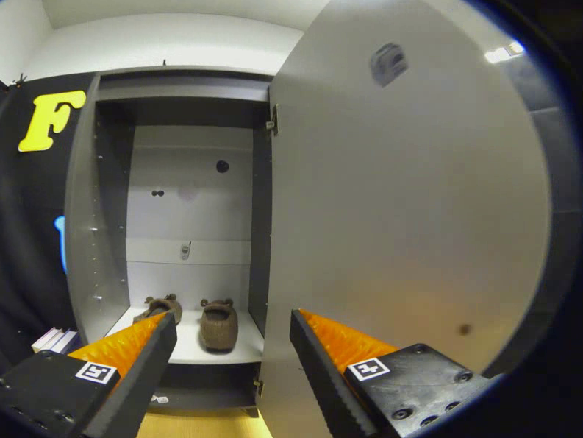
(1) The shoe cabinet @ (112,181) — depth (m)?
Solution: 0.429
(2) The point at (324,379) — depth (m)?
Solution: 0.082
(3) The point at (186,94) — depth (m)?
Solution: 0.373
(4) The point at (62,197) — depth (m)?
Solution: 0.504
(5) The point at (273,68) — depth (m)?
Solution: 0.876
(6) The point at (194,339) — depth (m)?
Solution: 0.417
